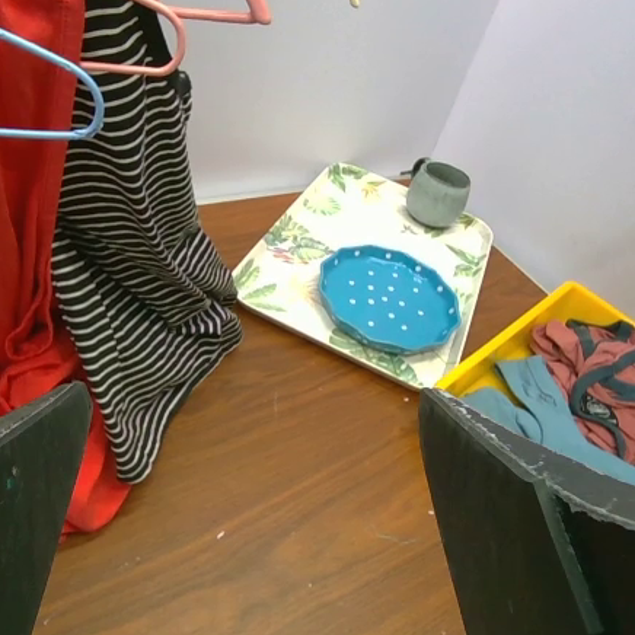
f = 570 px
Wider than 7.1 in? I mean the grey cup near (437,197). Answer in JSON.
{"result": false}

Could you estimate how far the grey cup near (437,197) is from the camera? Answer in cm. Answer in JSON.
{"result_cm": 89.9}

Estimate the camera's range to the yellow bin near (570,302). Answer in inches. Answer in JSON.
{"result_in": 32.0}

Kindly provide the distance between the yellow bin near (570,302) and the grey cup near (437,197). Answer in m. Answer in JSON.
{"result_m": 0.252}

